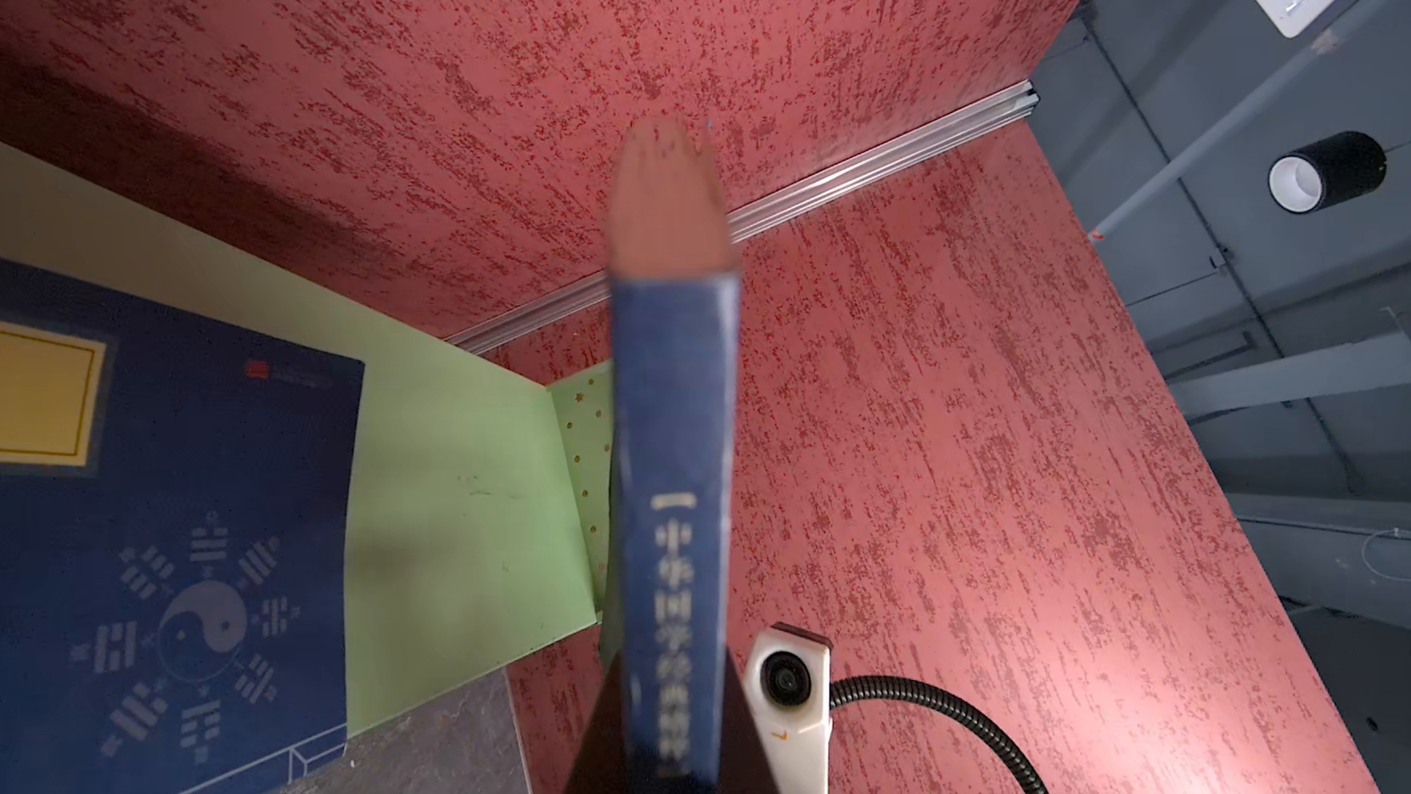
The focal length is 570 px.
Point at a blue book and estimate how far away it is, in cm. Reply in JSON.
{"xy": [670, 320], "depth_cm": 4.8}
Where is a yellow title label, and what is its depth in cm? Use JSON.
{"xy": [25, 384], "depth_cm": 13.6}
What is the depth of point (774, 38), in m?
0.536
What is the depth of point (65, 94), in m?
0.375
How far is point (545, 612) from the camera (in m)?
0.403
